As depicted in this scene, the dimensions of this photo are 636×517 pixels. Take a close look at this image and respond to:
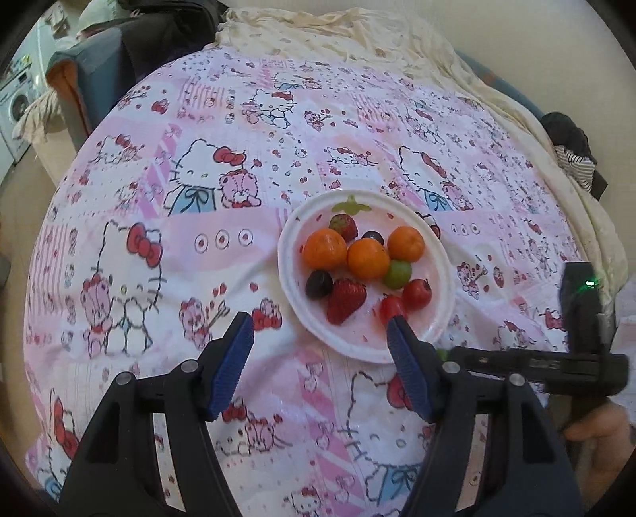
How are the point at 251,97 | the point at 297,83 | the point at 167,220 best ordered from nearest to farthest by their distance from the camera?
the point at 167,220 < the point at 251,97 < the point at 297,83

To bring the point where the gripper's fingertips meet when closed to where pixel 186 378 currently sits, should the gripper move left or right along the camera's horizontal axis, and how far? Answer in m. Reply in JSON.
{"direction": "left", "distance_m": 0.044}

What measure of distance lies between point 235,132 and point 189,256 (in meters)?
0.202

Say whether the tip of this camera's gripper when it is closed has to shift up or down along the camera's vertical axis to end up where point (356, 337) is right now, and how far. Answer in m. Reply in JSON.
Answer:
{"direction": "down", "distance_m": 0.041}

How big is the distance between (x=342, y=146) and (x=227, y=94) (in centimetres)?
23.1

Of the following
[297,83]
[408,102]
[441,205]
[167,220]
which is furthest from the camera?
[408,102]

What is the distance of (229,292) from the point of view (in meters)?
0.208

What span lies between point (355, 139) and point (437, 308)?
0.282m

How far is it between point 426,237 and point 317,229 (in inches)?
5.39

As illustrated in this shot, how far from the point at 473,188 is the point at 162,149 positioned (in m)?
0.491

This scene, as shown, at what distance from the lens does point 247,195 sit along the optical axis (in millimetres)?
247

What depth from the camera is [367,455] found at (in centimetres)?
14.9

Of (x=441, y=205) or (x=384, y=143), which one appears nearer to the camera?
(x=441, y=205)

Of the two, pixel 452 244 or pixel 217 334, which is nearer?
pixel 217 334

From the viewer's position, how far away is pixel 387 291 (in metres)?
0.251

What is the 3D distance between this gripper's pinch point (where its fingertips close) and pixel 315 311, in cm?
8.6

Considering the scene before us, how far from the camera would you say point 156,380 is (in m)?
0.064

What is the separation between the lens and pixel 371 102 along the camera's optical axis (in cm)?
43.3

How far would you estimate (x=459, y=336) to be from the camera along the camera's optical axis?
9.43 inches

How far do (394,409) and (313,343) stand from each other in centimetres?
10.2

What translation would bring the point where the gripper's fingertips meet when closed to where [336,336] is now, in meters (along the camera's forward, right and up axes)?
(0.071, 0.015, -0.034)

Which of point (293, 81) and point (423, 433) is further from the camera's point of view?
point (293, 81)

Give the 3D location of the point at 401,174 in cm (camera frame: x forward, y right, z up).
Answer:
(32.0, 11.6, 11.4)

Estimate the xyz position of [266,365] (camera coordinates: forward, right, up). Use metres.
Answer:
(0.179, -0.042, -0.088)

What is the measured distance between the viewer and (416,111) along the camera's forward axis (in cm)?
46.9

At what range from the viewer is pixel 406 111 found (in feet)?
1.479

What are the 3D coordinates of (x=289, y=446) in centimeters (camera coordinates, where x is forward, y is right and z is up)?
(15.2, -2.4, -15.3)
